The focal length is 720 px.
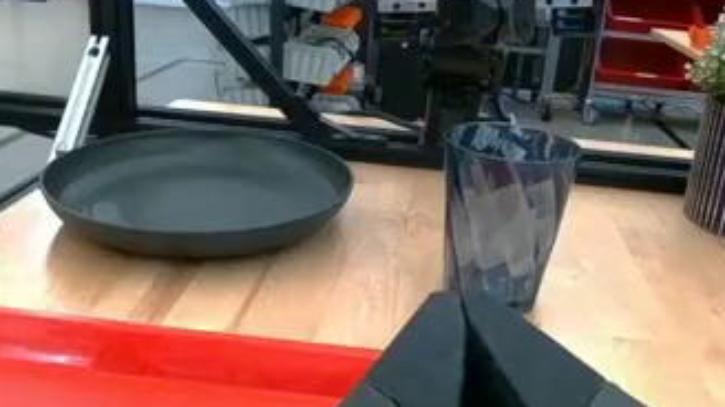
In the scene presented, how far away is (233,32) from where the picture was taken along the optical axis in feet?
2.31

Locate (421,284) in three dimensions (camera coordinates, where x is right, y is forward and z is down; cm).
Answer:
(4.2, 50.4, 5.7)

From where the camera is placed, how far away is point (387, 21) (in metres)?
0.57

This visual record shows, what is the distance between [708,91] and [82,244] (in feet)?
1.70

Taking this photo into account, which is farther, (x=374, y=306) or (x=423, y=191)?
(x=423, y=191)

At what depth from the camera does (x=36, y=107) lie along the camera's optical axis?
799 mm

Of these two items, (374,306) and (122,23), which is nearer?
(374,306)

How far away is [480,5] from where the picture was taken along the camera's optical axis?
516 millimetres

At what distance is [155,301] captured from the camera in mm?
454

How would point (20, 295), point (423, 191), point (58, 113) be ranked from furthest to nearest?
point (58, 113) > point (423, 191) > point (20, 295)

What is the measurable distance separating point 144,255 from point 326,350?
0.20 meters

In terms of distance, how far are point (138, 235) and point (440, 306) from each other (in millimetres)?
421

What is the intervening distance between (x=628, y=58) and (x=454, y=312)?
389.6cm

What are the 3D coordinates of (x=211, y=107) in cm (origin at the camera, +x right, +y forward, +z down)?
(-18.5, 87.9, -11.8)

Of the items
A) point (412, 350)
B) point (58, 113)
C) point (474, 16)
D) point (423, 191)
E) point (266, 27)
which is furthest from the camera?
point (266, 27)

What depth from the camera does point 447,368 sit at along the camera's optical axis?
2.98 inches

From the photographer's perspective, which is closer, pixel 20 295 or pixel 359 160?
pixel 20 295

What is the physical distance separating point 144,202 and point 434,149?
0.30 m

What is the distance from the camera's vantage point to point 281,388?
0.38 metres

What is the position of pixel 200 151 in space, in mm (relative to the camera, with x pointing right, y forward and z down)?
(-153, 678, -49)

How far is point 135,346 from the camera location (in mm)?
385

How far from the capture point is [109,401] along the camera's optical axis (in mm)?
361
